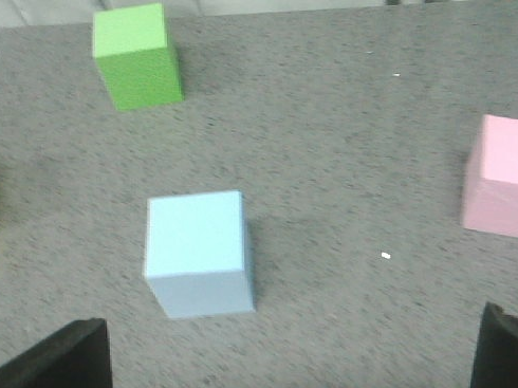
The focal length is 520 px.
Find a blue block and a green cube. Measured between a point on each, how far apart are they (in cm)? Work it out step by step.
Blue block: pixel (198, 247), depth ~ 32.0 cm
Green cube: pixel (134, 50), depth ~ 42.7 cm
Difference in the image plane ~ 17.4 cm
Depth difference = 42.7 - 32.0 = 10.7 cm
Straight-line distance = sqrt(difference in the image plane**2 + depth difference**2) = sqrt(17.4**2 + 10.7**2) = 20.4 cm
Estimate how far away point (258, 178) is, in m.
0.426
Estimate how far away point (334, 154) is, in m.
0.436
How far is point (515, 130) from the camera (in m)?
0.361
